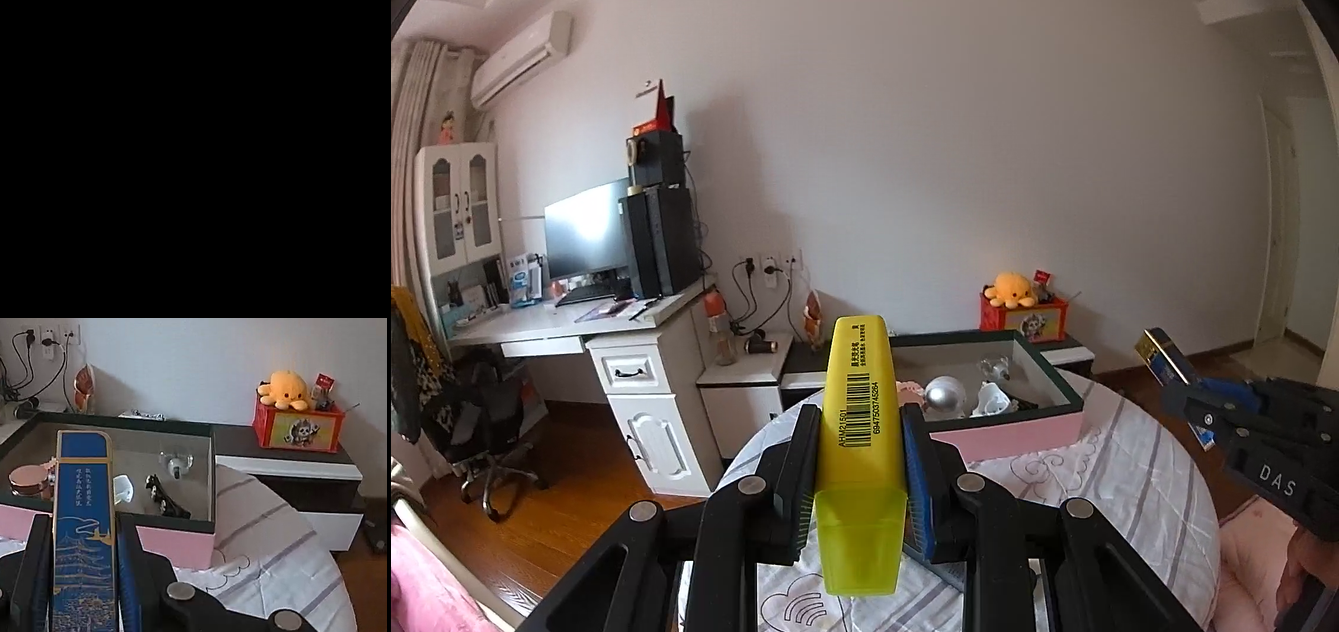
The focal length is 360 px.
| the flat blue box at (85, 538) range from camera | 10.2 centimetres. |
| the rose-gold jar at (30, 480) distance to camera | 36.0 centimetres. |
| camera depth of point (140, 427) | 53.2 centimetres. |
| camera range to point (125, 467) | 50.5 centimetres. |
| true distance the flat blue box at (85, 538) to point (323, 413) | 128.8 centimetres. |
| measured distance the rose-gold jar at (30, 480) to point (140, 427) | 21.2 centimetres. |
| nearest to cam (point (323, 413)|point (34, 574)) | Point (34, 574). |
